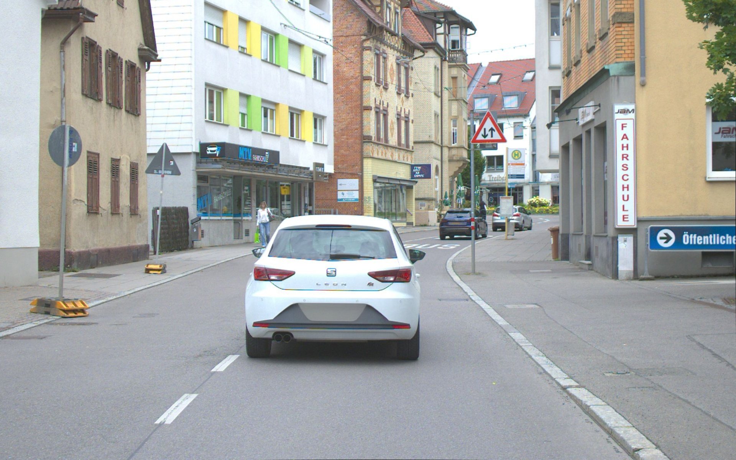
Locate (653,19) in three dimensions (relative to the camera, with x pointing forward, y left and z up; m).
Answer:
(26.68, -5.85, 4.15)

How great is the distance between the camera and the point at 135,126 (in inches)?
1373

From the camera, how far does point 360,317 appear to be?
12173mm

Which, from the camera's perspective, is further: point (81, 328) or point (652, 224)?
point (652, 224)

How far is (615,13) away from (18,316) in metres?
16.0

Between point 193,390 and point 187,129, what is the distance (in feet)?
122

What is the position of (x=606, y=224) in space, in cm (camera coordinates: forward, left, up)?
(2956, -542, 2)

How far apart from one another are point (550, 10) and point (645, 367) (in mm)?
30335

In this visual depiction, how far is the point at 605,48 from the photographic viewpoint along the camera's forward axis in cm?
3013

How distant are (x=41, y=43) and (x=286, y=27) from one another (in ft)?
109

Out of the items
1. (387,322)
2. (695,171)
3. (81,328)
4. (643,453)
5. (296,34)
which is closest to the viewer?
(643,453)

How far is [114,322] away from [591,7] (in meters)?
19.4

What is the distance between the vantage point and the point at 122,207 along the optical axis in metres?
33.3

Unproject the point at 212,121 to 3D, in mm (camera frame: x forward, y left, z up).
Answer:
(47993, 5596, 3777)

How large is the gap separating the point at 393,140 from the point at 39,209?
50.9 meters

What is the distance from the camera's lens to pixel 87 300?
21416 mm

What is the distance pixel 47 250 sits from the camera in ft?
79.1

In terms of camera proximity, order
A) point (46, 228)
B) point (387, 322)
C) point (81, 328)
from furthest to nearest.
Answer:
point (46, 228)
point (81, 328)
point (387, 322)

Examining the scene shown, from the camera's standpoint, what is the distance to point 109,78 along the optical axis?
31926mm

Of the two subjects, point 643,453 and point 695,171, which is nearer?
point 643,453

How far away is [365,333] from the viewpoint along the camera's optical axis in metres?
12.0

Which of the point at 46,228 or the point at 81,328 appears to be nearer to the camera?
the point at 81,328

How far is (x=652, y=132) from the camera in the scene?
26.7 metres
